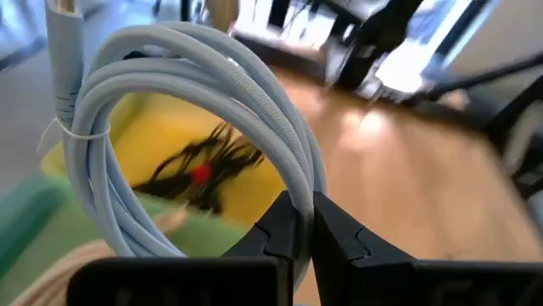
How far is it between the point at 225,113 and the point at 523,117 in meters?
0.77

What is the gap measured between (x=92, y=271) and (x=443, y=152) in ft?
2.19

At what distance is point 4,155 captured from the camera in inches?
47.79

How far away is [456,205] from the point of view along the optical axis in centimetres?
48.4

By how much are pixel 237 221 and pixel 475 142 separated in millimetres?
610

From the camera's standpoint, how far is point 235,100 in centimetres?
7.9

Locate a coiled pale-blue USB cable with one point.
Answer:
(182, 119)

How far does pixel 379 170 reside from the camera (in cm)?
49.2

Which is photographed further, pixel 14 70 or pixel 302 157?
pixel 14 70

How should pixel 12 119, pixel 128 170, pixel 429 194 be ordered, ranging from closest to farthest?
1. pixel 128 170
2. pixel 429 194
3. pixel 12 119

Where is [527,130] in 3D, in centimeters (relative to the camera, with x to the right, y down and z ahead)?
(54.8, -5.4, 58.8)

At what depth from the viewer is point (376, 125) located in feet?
1.91

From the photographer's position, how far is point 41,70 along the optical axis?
162.6 centimetres

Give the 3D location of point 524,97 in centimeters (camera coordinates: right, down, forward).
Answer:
(54.1, -12.6, 58.7)

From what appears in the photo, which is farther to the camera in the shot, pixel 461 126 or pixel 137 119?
pixel 461 126

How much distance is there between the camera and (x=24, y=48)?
1.72 meters

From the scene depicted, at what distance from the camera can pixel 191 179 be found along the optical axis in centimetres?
35.0

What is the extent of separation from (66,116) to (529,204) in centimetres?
73.3
